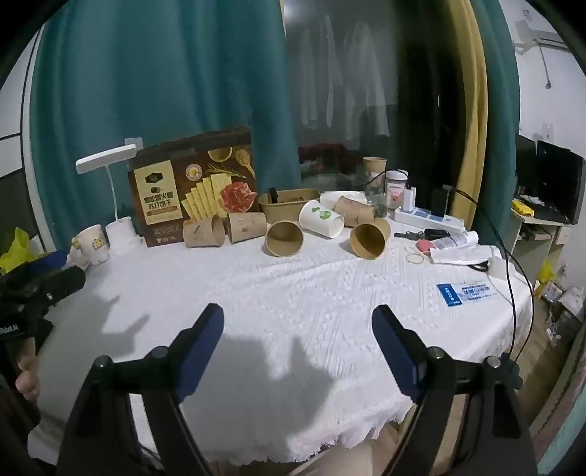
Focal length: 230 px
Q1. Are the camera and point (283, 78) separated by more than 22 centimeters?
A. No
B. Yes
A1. B

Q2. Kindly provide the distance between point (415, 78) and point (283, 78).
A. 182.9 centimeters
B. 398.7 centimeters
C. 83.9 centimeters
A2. C

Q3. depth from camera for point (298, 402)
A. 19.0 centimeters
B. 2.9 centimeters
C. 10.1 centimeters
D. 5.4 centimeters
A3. A

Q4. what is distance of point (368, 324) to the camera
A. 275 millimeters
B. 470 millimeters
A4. A

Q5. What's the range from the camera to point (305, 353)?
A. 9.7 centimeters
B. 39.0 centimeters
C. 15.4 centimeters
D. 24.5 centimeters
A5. D

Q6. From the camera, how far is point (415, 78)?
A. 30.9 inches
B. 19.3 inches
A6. A

